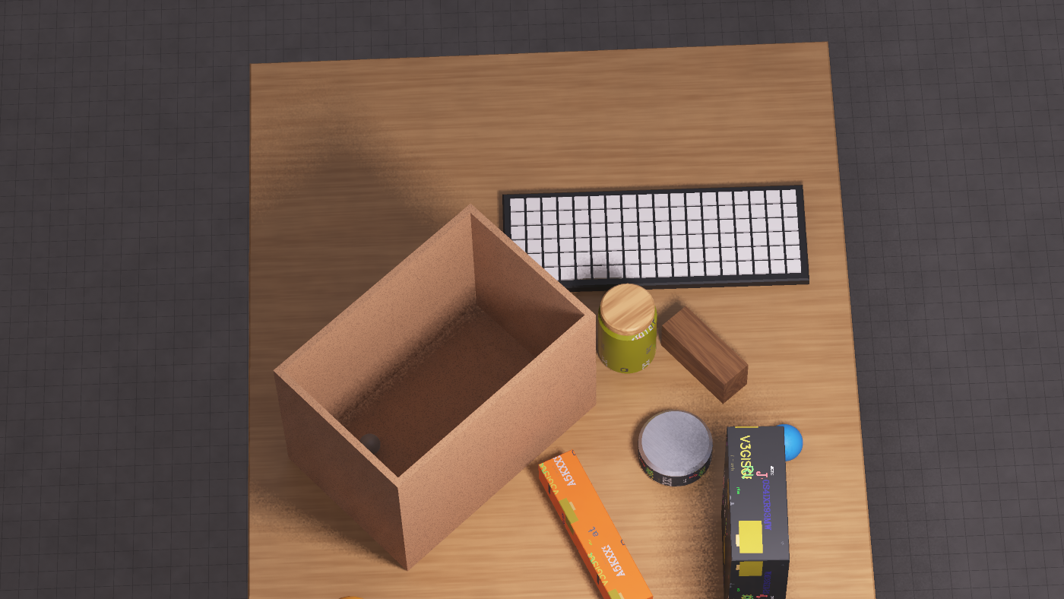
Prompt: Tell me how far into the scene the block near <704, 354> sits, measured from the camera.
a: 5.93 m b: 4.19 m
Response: b

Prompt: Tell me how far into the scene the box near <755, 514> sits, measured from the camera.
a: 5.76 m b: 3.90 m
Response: b

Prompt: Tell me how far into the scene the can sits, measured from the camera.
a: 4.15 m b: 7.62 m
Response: a

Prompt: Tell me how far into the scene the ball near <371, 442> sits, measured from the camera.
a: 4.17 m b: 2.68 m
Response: a

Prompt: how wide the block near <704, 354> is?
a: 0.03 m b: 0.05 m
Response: b

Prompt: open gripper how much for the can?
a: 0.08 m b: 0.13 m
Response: a

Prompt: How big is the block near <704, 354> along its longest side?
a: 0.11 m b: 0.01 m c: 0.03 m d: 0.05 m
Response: a

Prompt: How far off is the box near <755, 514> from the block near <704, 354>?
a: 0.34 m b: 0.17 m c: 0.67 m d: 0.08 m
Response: a

